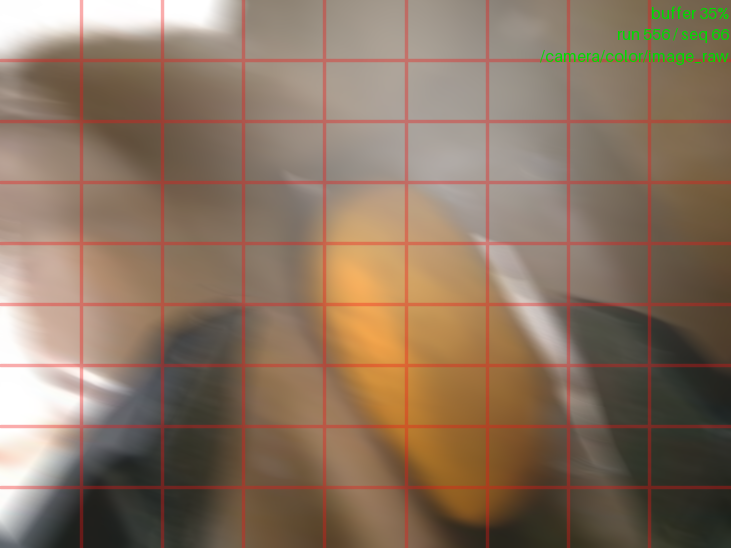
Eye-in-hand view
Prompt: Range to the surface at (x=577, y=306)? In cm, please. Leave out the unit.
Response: 9.4

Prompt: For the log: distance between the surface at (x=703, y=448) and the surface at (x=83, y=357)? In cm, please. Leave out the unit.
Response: 9.9

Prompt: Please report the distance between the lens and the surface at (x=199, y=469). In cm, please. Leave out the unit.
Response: 7.1

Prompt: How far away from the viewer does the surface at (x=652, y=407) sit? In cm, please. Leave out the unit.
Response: 7.1

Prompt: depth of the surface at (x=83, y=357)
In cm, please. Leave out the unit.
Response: 8.0

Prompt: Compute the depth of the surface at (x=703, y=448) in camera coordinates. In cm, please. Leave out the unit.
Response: 6.1

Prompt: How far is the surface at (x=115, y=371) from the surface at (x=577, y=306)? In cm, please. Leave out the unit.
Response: 9.1

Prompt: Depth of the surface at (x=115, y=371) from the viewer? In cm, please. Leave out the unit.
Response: 8.0

